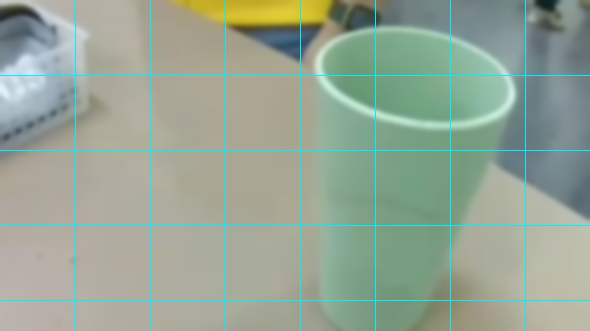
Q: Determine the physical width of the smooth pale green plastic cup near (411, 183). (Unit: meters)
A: 0.076 meters.
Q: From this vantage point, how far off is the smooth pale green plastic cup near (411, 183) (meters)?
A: 0.230 meters.
